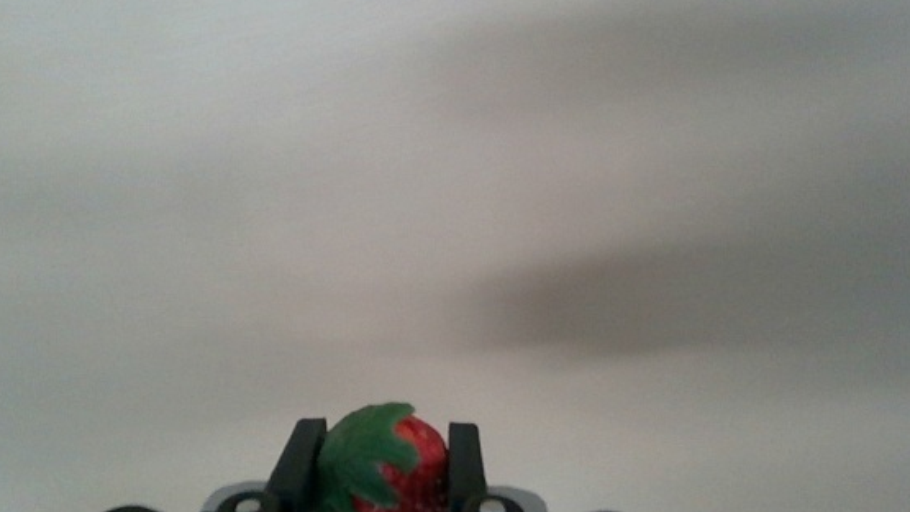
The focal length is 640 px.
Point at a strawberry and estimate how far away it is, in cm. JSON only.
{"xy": [382, 458], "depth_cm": 13.0}
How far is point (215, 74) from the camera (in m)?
0.22
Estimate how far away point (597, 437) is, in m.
0.25
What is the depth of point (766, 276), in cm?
21.7
